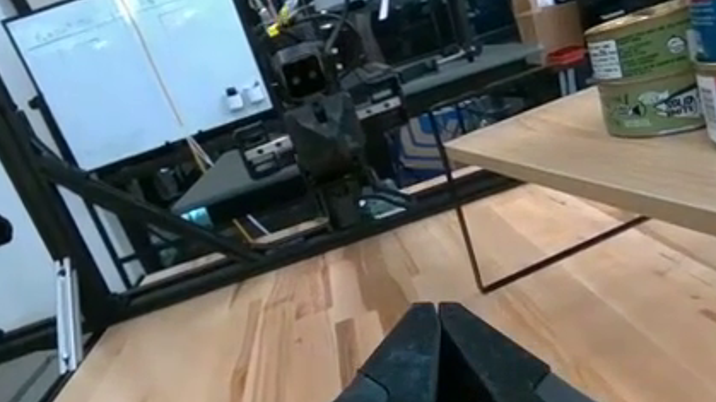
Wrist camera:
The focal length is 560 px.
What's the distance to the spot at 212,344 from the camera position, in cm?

60.6 centimeters.

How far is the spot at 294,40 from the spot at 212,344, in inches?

13.8 inches.

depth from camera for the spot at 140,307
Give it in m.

0.778 meters.

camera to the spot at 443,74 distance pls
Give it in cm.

108.8 centimeters.

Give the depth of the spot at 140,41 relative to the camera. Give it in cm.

247.9 centimeters.

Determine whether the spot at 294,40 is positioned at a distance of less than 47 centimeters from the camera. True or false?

False.

